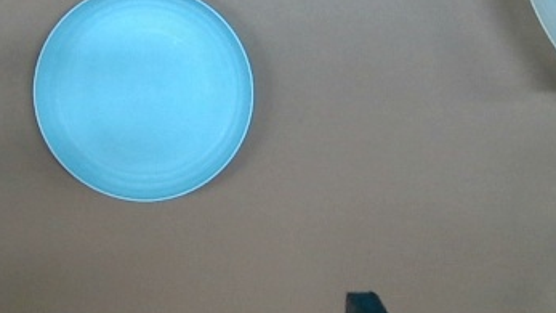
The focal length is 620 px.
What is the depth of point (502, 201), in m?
0.598
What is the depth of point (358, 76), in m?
0.583
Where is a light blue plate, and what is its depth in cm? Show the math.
Location: (143, 93)
Endpoints: (32, 93), (253, 93)
Size in pixels = 253 - 32 = 221 px
Real size ≈ 20.4 cm
Distance from the camera = focal length · real size / size in pixels = 620 · 20.4 / 221 = 57.2 cm
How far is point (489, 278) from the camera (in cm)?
60.8
